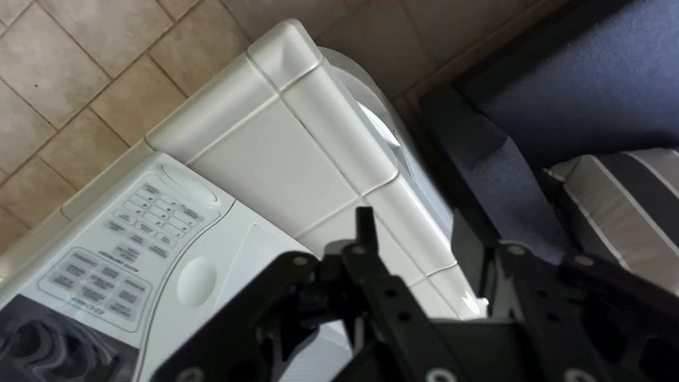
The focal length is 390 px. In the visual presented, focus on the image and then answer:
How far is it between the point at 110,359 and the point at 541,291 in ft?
0.83

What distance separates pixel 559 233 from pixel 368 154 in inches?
24.34

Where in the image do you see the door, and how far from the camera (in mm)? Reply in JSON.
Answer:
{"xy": [241, 266], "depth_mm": 389}

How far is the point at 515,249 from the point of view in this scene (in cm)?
12.9

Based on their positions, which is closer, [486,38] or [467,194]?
[467,194]

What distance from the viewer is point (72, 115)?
138.2 cm

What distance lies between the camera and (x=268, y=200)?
0.47 metres

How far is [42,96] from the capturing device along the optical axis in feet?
4.44

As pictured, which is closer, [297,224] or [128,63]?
[297,224]

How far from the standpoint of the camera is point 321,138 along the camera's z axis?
0.44 metres

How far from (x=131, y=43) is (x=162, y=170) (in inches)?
43.39

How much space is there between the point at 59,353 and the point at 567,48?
1005 millimetres

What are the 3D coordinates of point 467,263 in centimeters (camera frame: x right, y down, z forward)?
(5.0, 2.8, 15.4)

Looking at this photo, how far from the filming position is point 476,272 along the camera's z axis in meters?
0.14

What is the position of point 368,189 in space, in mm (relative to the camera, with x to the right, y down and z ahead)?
(33, -3, 465)

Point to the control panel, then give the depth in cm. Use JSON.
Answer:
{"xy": [132, 243], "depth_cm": 31.7}

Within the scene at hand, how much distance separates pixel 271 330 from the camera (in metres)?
0.10

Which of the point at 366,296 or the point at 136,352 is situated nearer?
the point at 366,296

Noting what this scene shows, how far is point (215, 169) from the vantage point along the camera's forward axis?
0.46 m
